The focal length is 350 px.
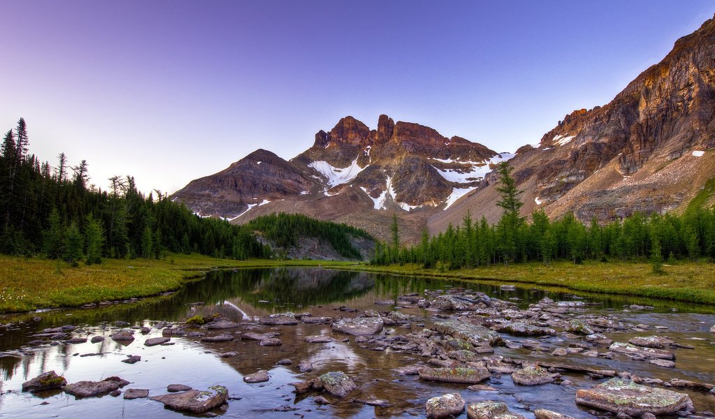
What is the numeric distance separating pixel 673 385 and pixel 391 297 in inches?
1518

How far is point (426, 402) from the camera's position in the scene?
1322 cm

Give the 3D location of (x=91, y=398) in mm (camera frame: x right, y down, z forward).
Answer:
(-10153, 7218, 13414)

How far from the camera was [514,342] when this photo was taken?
2359 cm

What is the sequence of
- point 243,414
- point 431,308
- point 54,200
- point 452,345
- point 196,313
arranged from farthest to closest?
point 54,200
point 431,308
point 196,313
point 452,345
point 243,414

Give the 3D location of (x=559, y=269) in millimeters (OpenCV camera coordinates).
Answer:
(43516, 13002, 75562)

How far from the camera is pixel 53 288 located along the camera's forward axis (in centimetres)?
3497

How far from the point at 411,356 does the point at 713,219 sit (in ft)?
300

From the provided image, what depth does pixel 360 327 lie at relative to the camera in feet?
90.1

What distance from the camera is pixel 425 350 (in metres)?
21.0

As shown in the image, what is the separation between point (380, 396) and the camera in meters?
14.1

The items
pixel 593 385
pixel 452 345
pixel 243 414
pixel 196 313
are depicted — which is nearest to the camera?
pixel 243 414

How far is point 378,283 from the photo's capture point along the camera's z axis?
258 feet

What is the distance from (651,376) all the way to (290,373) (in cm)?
1685

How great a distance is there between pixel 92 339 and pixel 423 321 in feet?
81.0

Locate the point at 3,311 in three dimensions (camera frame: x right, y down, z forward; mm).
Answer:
(-28369, 8150, 28156)

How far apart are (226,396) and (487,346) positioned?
15.2 m

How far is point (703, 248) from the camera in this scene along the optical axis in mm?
79062

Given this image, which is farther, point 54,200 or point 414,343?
point 54,200

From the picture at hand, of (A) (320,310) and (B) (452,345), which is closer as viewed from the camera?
(B) (452,345)

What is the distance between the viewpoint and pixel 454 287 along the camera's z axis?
2511 inches

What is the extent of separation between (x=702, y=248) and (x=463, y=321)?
276 ft

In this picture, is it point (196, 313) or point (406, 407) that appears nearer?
point (406, 407)
